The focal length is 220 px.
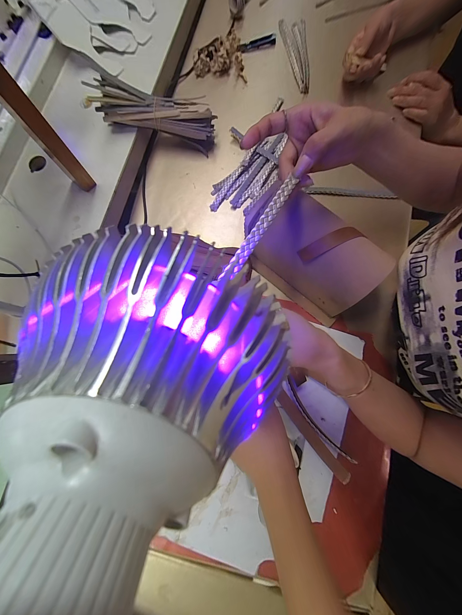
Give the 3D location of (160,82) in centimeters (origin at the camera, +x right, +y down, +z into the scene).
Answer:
(-15.1, -48.4, 47.4)

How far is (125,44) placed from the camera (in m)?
0.47

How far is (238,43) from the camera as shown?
49.2cm

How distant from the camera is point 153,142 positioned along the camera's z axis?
1.531 feet

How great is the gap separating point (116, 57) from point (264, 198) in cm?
50.3

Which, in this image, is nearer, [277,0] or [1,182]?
[1,182]

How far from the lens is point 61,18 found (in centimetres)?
42.9

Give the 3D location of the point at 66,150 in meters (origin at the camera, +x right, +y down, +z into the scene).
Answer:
(-0.254, -0.241, 0.339)

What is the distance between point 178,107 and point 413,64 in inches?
21.10

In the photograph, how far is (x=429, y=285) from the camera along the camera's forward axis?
9.21 inches

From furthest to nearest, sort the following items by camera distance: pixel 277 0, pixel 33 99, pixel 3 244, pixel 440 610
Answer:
pixel 277 0 > pixel 33 99 > pixel 3 244 > pixel 440 610

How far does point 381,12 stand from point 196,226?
0.52 meters

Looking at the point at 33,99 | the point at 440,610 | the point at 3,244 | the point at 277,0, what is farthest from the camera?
the point at 277,0

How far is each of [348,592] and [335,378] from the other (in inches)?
14.34

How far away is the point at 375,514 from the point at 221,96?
0.81 metres

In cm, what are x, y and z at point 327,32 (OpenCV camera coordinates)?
(21.8, -62.2, 49.9)

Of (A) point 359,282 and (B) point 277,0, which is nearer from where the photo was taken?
(A) point 359,282

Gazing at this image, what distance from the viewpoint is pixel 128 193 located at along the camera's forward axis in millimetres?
438

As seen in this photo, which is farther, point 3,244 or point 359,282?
point 3,244

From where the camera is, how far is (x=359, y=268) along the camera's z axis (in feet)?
0.96

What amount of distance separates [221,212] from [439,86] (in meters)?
0.48

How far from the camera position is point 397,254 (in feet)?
1.28

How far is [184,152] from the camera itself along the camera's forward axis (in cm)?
46.2
